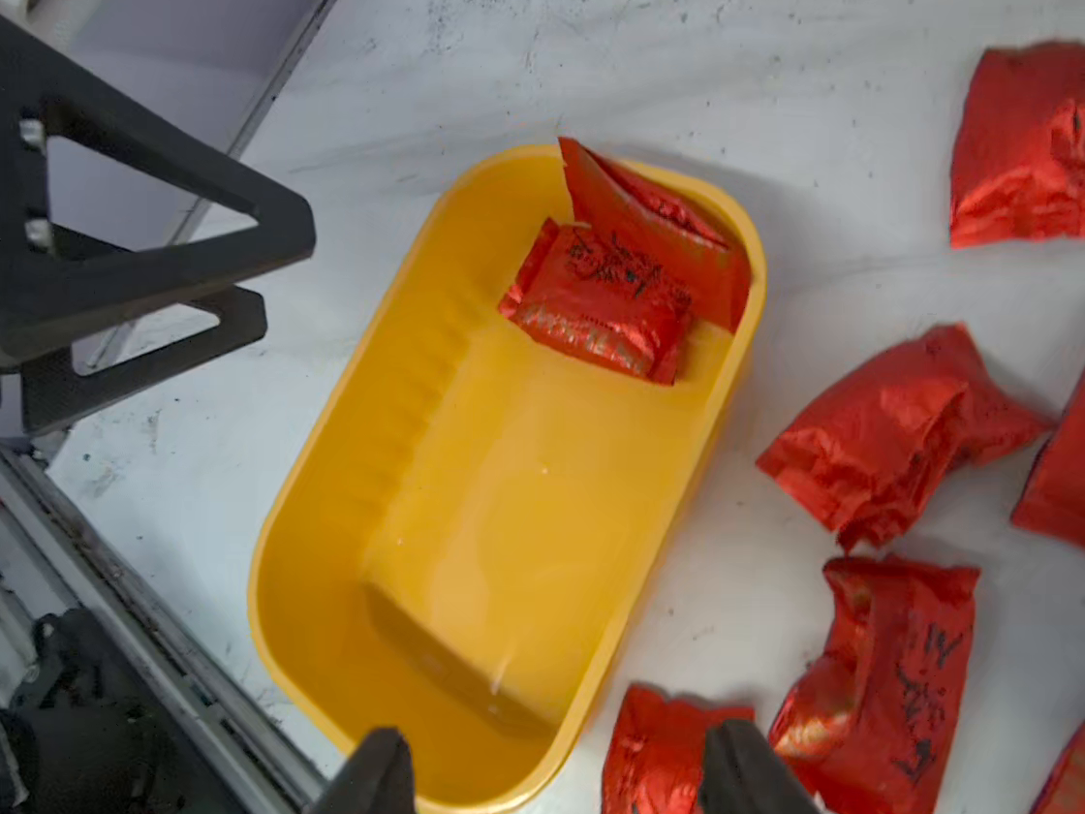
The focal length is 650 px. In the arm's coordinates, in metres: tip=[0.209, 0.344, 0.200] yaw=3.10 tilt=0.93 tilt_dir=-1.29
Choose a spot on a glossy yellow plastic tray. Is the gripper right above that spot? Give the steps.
Glossy yellow plastic tray: at (498, 470)
Going straight down, the gripper lands at: (745, 711)
Error right in the picture: about -0.109 m
Error up in the picture: about 0.100 m
Picture right, in the arm's axes = (cos(yaw), sin(yaw)) = (cos(3.10), sin(3.10)) = (-0.999, 0.042)
Picture up, in the arm's axes = (-sin(yaw), cos(yaw)) = (-0.042, -0.999)
Move = error right * picture right + error up * picture up = -0.109 * (-0.999, 0.042) + 0.100 * (-0.042, -0.999) = (0.105, -0.104) m
Target = tip + move = (0.209, 0.344) + (0.105, -0.104) = (0.314, 0.240) m
Length of the move = sqrt(0.105^2 + (-0.104)^2) = 0.148 m
Lined up (within 0.02 m)? 0.148 >= 0.02, so no
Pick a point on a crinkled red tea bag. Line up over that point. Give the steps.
Crinkled red tea bag: at (1046, 95)
Going straight down, the gripper lands at: (745, 711)
Error right in the picture: about 0.141 m
Error up in the picture: about 0.208 m
Picture right, in the arm's axes = (cos(yaw), sin(yaw)) = (cos(3.10), sin(3.10)) = (-0.999, 0.042)
Picture up, in the arm's axes = (-sin(yaw), cos(yaw)) = (-0.042, -0.999)
Move = error right * picture right + error up * picture up = 0.141 * (-0.999, 0.042) + 0.208 * (-0.042, -0.999) = (-0.150, -0.202) m
Target = tip + move = (0.209, 0.344) + (-0.150, -0.202) = (0.059, 0.142) m
Length of the move = sqrt((-0.150)^2 + (-0.202)^2) = 0.252 m
Lined up to begin with (within 0.02 m)? 0.252 >= 0.02, so no
